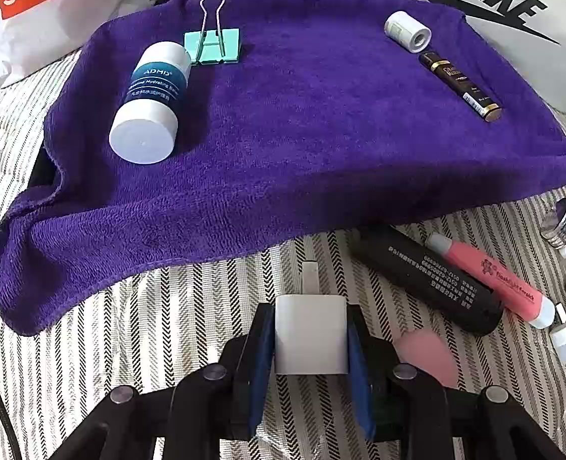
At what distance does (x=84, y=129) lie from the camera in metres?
0.15

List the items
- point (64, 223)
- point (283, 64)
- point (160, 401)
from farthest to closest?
1. point (283, 64)
2. point (64, 223)
3. point (160, 401)

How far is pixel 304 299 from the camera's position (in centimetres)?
10.5

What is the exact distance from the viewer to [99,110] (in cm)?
17.1

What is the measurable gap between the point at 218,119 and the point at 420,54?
6.79 inches

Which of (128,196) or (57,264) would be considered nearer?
(57,264)

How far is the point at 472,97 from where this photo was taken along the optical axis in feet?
0.60

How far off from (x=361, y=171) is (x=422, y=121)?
3.87 inches

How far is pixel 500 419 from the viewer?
0.164 ft

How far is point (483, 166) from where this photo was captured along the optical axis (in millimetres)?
121

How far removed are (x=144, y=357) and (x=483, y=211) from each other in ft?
0.64

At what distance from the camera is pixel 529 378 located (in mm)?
107

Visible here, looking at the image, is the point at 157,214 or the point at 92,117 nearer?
the point at 157,214

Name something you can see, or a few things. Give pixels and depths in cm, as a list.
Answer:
- purple towel (311, 127): 16.9 cm
- small white charger (309, 328): 10.2 cm

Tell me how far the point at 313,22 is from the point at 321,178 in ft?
0.64

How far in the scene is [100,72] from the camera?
17.7 cm

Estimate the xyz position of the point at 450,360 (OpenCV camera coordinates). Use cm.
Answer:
(6.7, 5.3, 10.4)

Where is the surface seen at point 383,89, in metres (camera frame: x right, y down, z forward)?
(0.068, -0.098, 0.190)
